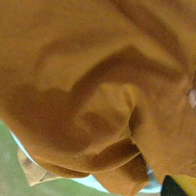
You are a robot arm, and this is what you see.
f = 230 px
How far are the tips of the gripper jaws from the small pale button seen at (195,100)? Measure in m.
Approximately 0.180 m.
